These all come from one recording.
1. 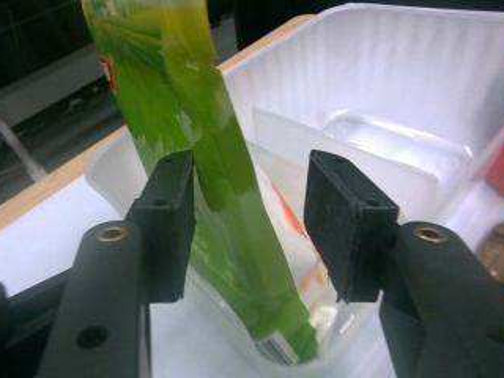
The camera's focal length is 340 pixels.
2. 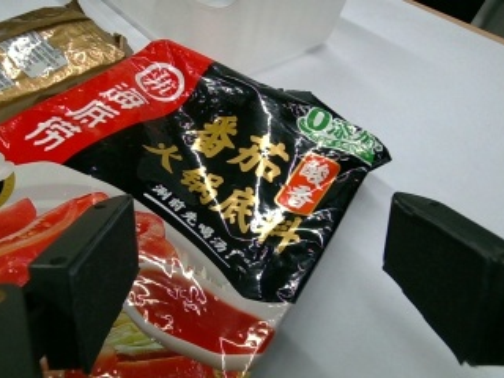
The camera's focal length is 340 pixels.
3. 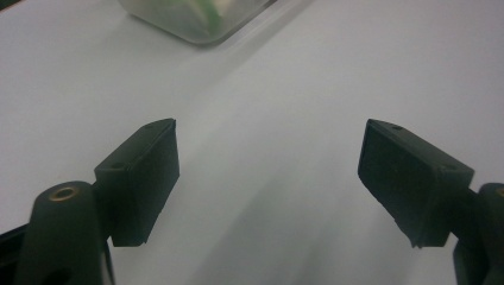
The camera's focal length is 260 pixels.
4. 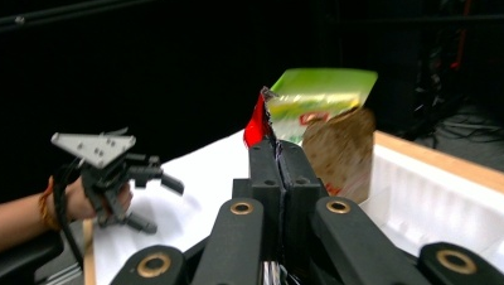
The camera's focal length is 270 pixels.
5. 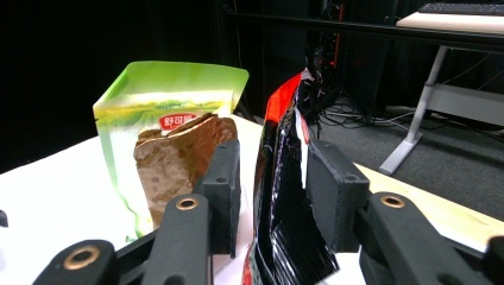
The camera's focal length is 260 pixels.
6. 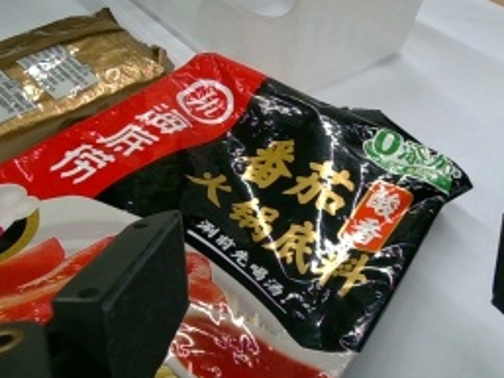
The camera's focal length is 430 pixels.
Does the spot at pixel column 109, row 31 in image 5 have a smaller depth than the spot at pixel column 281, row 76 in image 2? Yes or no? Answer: No.
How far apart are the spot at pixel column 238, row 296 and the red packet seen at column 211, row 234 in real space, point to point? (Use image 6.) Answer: 1.0 in.
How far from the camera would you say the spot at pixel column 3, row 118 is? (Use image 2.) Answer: 6.5 in.
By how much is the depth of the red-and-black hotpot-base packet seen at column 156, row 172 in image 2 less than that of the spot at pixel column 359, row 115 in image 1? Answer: 6.9 in.
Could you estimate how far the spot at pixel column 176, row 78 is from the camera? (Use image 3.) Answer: 7.6 in.
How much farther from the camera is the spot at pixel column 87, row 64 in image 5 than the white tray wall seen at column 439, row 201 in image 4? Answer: 31.0 in.
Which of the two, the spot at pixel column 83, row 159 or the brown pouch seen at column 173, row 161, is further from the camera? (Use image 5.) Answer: The spot at pixel column 83, row 159.
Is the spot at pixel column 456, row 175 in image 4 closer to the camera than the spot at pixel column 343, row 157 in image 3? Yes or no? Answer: No.
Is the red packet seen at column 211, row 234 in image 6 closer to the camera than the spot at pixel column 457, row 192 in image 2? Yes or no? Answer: Yes.
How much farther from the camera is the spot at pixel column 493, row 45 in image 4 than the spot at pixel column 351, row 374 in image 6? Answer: 51.8 in.
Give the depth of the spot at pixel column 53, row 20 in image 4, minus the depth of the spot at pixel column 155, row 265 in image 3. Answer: 32.7 in.
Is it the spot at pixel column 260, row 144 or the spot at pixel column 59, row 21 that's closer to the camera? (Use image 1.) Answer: The spot at pixel column 260, row 144.
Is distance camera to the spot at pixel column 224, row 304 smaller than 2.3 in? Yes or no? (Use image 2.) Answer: No.
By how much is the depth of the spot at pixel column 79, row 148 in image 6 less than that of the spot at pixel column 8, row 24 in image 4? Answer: 28.6 in.
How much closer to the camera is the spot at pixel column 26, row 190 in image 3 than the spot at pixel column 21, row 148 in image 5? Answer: 34.1 in.
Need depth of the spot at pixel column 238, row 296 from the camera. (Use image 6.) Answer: 5.2 in.
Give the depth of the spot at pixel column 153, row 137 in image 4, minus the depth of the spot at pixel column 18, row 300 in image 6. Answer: 46.1 in.
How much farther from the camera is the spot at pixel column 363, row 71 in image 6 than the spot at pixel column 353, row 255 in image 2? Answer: 4.5 in.
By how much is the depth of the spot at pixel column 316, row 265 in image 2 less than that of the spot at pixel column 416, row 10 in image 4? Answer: 46.7 in.
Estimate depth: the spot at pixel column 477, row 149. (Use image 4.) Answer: 57.0 in.
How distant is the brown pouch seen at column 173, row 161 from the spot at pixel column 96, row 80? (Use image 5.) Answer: 45.7 in.
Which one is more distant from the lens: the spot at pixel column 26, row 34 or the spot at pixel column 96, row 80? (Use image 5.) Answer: The spot at pixel column 96, row 80.
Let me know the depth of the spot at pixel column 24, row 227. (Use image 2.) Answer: 4.1 in.
